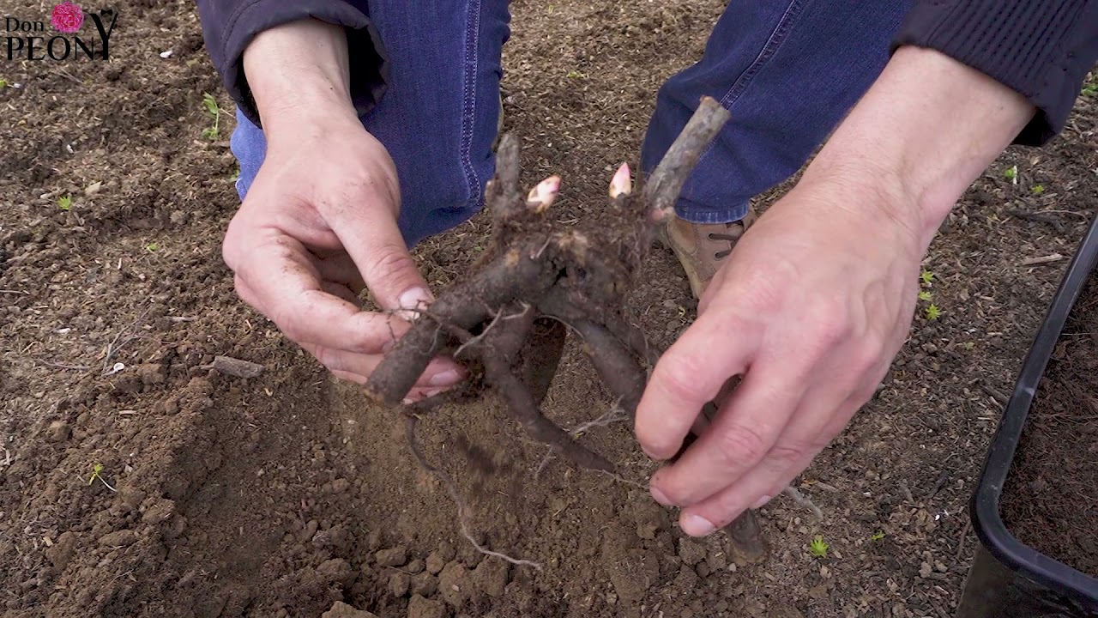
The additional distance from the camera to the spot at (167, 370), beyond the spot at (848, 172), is 223 mm.
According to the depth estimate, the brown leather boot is 697 mm from the camera.
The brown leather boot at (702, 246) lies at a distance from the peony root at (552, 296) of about 333 mm.
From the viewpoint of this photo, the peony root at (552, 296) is 391 mm away.
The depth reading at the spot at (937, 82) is 371 mm.
